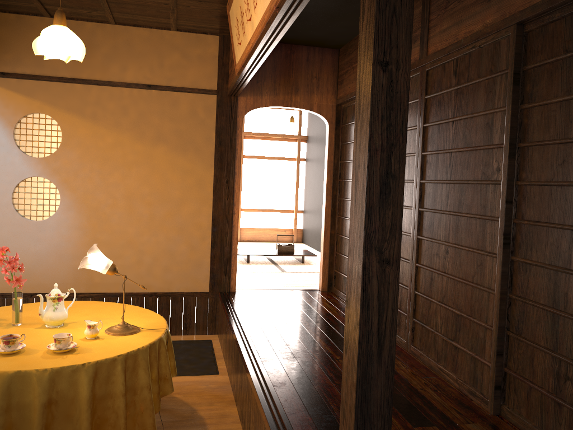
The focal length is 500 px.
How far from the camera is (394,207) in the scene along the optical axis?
1.28 m

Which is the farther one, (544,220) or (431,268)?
(431,268)

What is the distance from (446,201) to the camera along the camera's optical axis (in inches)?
122

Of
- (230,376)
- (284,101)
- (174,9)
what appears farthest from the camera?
(284,101)

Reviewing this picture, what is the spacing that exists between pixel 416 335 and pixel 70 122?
11.9 feet

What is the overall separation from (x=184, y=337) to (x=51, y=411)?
2.73m

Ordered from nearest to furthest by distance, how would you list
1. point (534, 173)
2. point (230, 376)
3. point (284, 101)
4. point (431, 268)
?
point (534, 173) → point (431, 268) → point (230, 376) → point (284, 101)

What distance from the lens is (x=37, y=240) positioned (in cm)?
470

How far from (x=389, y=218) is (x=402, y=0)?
55 centimetres

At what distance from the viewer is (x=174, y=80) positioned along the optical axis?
4907 millimetres

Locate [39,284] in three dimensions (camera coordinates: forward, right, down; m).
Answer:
(4.72, -2.35, 0.79)

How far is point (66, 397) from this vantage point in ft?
7.58

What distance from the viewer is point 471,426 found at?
2.43 metres

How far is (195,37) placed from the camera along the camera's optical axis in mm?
4931

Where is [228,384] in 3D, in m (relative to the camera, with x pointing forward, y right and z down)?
(3.86, -0.45, 1.43)

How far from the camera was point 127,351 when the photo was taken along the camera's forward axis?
2539mm

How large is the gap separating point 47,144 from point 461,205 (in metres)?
6.33

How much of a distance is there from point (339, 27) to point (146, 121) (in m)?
2.06

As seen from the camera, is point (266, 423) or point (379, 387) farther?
point (266, 423)

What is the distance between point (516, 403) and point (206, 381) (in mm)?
2322

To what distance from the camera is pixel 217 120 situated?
16.4 ft

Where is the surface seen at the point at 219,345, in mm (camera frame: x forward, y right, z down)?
(4766, -648, 1393)

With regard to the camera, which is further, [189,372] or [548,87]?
[189,372]
